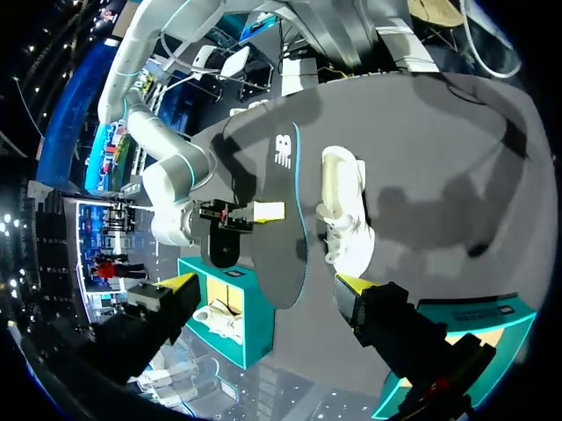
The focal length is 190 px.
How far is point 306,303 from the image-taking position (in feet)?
1.529

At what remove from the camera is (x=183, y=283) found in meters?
0.083

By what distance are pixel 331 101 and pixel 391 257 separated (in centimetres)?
45.4

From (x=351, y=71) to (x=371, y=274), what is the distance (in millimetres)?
867

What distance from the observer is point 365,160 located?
1.329 ft

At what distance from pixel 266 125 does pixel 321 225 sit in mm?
390

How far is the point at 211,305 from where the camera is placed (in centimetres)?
62.3

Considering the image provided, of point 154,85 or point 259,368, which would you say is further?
point 154,85

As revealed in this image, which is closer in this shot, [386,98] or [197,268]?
[386,98]

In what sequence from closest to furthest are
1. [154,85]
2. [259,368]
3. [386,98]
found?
[386,98], [259,368], [154,85]

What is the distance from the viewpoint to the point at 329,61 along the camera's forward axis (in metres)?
0.677

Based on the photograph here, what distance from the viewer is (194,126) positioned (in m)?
2.387

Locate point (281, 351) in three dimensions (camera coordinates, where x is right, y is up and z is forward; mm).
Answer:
(22, -477, 494)

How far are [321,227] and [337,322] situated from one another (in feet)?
0.863

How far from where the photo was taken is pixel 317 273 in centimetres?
45.8

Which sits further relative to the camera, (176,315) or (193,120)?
(193,120)

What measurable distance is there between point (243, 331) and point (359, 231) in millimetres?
379

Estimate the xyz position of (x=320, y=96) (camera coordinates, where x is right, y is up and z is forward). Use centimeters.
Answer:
(14.0, 35.3, 48.6)

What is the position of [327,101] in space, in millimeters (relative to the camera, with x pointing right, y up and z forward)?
(158, 324, 469)

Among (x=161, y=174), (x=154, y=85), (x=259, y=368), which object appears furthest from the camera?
(x=154, y=85)

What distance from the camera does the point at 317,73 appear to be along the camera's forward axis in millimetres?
729

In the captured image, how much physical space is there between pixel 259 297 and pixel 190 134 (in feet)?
8.397

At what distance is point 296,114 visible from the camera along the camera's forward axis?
1.743 feet
